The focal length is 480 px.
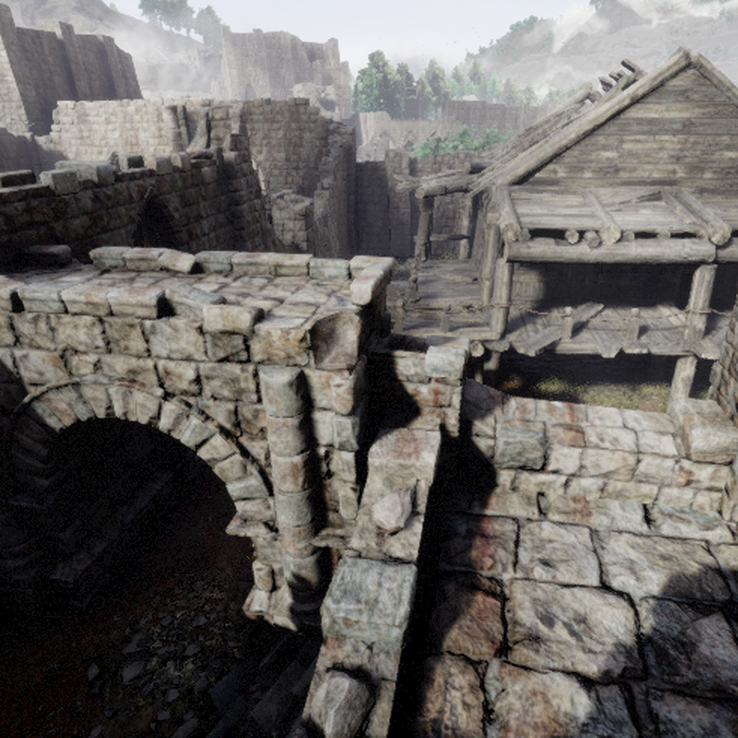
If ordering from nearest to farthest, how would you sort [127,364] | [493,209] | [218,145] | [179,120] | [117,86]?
[127,364] < [493,209] < [218,145] < [179,120] < [117,86]

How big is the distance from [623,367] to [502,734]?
38.3ft

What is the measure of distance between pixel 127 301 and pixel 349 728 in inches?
178

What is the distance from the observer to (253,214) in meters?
15.0

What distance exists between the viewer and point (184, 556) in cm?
878

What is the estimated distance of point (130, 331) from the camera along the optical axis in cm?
560

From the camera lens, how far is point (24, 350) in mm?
6102

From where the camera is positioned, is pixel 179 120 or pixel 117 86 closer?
pixel 179 120

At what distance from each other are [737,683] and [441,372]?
4.05 metres

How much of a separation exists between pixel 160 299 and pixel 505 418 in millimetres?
4562

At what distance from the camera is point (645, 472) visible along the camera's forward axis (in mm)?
6059

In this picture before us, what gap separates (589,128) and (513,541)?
1049cm

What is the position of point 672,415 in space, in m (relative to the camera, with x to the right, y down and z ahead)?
(4.17, 0.63, 6.29)

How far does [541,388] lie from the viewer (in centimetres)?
1316

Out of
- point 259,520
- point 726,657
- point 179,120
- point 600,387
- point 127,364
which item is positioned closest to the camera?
point 726,657

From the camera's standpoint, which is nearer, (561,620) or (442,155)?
(561,620)

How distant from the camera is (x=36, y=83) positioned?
101ft

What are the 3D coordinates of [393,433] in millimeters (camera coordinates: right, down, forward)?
(310, 765, 5845)

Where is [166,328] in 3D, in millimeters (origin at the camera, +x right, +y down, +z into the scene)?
(-2201, -462, 5469)

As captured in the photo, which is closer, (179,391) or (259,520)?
(179,391)

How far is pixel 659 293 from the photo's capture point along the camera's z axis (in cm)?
1232

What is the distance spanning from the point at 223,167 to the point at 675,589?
1385 centimetres

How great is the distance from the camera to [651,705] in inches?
164
